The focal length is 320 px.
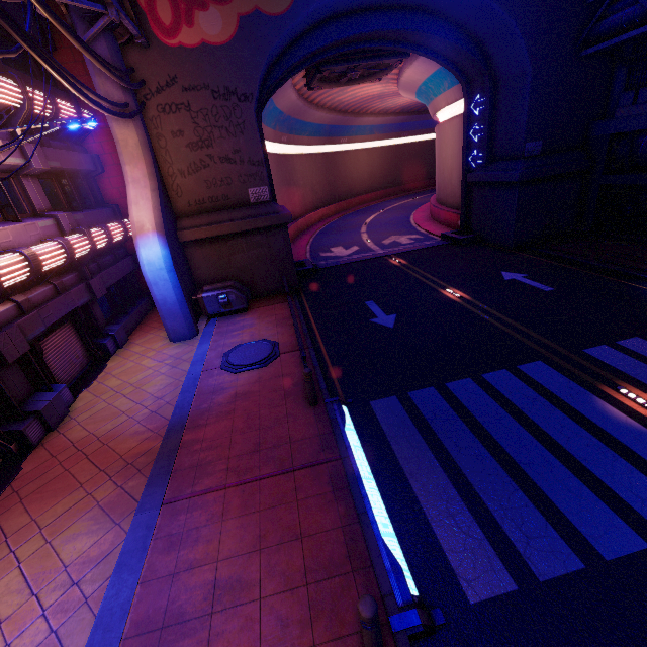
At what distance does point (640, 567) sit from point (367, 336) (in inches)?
330

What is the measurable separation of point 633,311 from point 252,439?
1263 cm

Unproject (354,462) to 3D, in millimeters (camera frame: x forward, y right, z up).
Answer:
(6648, 634, -2857)

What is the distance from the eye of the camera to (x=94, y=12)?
10023 mm

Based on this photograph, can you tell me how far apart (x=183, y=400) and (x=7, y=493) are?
4048 millimetres

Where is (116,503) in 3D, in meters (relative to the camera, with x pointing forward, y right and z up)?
(6.60, -4.22, -3.68)

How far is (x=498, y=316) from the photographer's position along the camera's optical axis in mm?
11672

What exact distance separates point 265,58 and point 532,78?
12.6 meters

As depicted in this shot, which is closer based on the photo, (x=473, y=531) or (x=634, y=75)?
(x=473, y=531)

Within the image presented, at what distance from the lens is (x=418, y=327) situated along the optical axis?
1189cm

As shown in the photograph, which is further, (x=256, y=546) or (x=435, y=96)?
(x=435, y=96)

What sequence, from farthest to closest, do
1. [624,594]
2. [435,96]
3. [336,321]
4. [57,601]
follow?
[435,96]
[336,321]
[57,601]
[624,594]

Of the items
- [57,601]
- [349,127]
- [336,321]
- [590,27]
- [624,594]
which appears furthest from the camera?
[349,127]

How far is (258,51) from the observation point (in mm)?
13234

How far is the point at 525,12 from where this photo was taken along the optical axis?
47.2 feet

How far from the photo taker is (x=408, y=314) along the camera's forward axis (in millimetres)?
12914

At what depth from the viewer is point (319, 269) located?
20656mm

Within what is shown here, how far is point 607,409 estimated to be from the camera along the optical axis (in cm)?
715

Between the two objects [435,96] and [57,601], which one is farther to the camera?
[435,96]

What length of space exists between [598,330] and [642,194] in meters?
11.2

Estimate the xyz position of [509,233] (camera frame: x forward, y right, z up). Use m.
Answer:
(18.38, 10.54, 5.14)

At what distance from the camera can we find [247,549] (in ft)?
17.7

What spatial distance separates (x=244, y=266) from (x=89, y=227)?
21.1ft
